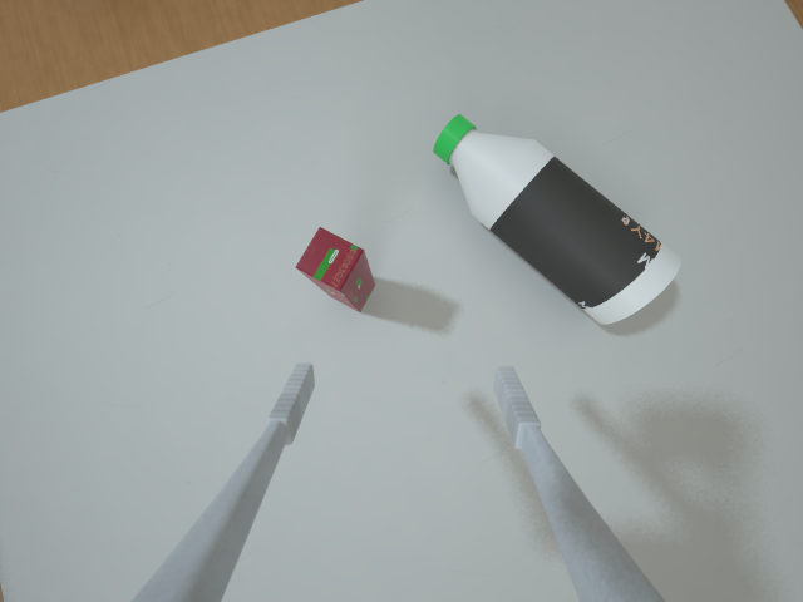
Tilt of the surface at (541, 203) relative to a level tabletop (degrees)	25
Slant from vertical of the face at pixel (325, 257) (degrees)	90
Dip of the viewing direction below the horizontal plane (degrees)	82
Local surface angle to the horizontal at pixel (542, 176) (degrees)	1
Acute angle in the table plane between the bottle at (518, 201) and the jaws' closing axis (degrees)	41
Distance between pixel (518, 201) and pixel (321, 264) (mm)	125
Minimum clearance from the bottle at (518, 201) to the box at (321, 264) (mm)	82
